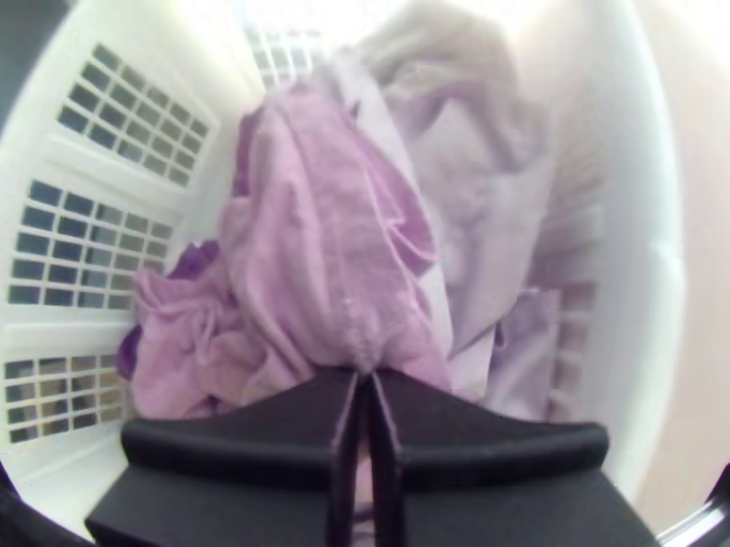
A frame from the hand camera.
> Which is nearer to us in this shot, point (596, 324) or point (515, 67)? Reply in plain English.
Of point (596, 324) and point (515, 67), the lower depth value goes to point (596, 324).
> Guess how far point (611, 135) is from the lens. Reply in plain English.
Point (611, 135) has a depth from the camera of 13.1 cm.
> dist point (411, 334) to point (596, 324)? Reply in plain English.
distance from point (411, 334) to point (596, 324) is roughly 9.6 cm
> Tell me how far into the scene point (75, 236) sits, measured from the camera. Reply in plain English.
The depth of point (75, 236) is 22.8 cm.
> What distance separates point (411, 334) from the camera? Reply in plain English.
From the viewpoint of this photo, point (411, 334) is 10.3 cm away.
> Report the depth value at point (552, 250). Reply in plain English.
The camera is separated from point (552, 250) by 18.4 cm.
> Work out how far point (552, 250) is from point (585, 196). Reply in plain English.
Point (552, 250) and point (585, 196) are 4.1 cm apart.
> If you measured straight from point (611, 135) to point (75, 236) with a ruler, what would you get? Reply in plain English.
The distance from point (611, 135) to point (75, 236) is 38.9 cm.
